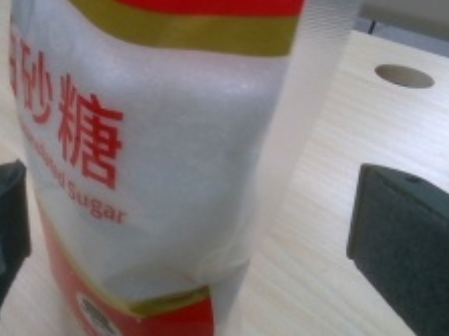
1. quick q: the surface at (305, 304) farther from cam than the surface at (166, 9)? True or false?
true
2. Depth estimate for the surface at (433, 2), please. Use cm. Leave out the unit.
123.3
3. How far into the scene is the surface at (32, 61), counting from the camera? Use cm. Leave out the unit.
10.3
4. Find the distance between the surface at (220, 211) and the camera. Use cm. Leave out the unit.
9.4
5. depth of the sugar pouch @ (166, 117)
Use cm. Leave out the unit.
8.4
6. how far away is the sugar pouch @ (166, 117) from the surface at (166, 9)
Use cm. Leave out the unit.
2.0
